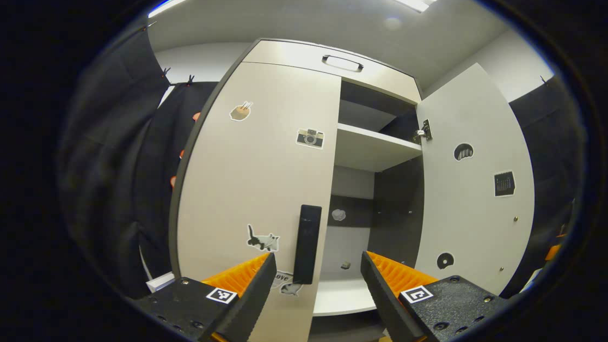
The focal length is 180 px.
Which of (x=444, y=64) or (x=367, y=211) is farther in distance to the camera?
(x=444, y=64)

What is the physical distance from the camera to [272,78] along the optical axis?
341 mm

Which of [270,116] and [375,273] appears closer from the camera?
[375,273]

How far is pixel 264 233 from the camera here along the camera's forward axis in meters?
0.258

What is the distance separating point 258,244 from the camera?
0.253 m

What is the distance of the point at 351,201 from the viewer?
2.009ft

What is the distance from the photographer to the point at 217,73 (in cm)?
146.7

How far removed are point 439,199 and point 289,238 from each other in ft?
1.010

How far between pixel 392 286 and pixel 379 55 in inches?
86.72

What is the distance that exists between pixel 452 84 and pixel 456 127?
4.80 inches

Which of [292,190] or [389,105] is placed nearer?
[292,190]

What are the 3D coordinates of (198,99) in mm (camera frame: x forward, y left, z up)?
(795, 620, 456)

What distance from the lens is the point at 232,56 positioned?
1.542m

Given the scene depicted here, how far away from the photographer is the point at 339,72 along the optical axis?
377mm

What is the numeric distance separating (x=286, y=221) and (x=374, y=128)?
551mm

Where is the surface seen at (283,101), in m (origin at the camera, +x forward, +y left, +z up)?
(0.326, 0.043, 0.160)

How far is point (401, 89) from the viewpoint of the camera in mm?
395

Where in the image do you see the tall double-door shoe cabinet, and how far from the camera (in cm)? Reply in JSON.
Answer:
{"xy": [320, 65], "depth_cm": 37.6}
